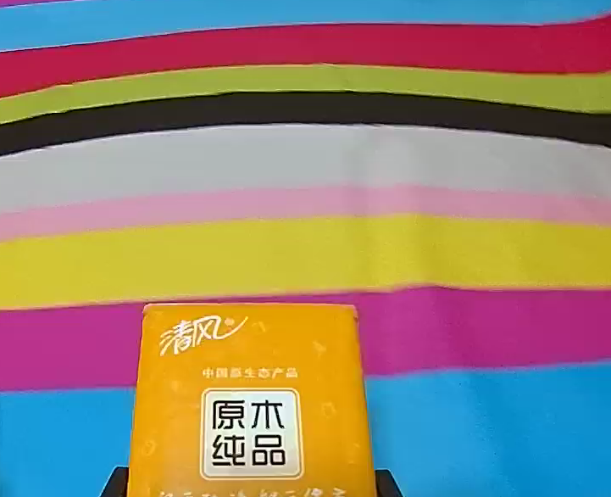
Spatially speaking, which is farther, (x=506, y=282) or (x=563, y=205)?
(x=563, y=205)

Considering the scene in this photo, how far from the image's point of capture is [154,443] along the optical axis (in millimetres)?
92

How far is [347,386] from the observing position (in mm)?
104

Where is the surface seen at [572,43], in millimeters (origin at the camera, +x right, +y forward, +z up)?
(233, 390, 187)

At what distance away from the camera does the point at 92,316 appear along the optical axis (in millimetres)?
202

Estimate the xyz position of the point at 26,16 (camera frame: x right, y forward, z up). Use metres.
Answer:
(-0.235, 0.384, 0.218)

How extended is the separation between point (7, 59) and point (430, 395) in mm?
401

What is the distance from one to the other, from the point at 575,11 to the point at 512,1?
60mm

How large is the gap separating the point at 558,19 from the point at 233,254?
0.382 m

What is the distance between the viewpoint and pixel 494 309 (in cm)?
21.5

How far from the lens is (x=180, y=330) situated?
0.357 ft

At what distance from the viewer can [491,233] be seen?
24.7 cm

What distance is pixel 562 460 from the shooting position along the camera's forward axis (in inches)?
6.61

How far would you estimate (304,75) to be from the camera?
0.346 meters

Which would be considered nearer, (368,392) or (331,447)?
(331,447)

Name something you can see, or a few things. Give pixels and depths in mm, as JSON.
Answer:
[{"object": "orange tissue pack", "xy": [249, 460], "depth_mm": 90}, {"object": "striped cloth", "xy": [258, 164], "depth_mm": 273}]

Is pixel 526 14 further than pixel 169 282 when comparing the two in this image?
Yes

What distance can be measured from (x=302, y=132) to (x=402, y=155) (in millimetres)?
57
